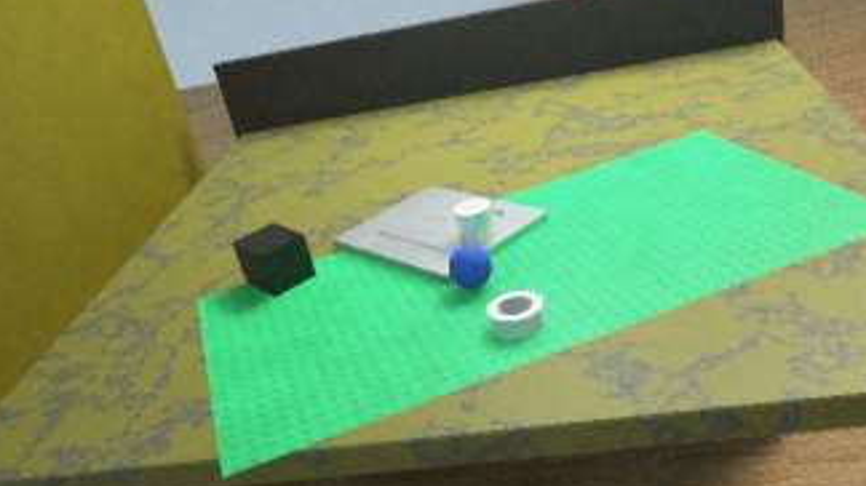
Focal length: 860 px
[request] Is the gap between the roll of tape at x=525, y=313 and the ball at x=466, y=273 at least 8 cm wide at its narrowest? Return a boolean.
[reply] false
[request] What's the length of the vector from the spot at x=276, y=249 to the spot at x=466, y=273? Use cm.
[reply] 22 cm
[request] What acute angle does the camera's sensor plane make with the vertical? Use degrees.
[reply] 25 degrees
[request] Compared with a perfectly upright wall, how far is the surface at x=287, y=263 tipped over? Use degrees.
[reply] 1 degree
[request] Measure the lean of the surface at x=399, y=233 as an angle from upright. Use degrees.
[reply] 86 degrees
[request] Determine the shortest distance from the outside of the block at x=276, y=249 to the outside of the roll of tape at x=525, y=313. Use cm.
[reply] 25 cm
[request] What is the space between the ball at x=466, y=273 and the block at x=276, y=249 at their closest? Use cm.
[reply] 17 cm
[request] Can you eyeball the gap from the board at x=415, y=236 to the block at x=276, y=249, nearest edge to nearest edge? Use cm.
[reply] 5 cm
